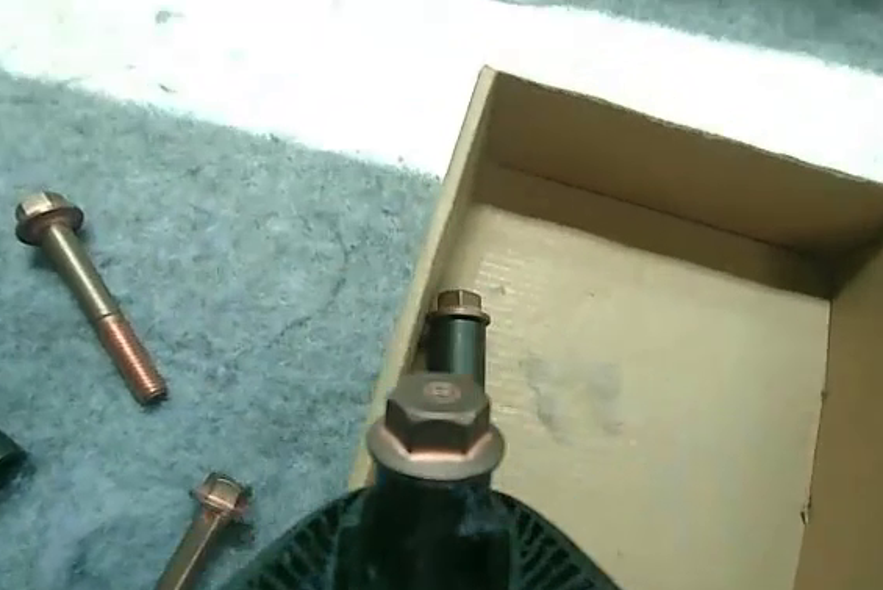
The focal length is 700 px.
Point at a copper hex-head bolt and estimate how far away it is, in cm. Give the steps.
Pixel: (50, 221)
Opposite edges: (28, 196), (164, 380)
Size in the image = √((164 − 28)² + (380 − 196)²) = 229 px
Real size ≈ 7.0 cm
Depth = focal length × real size / size in the image = 700 × 7.0 / 229 = 21.4 cm
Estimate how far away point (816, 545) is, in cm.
22.7
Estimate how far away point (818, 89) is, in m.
0.28
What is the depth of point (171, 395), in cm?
22.5
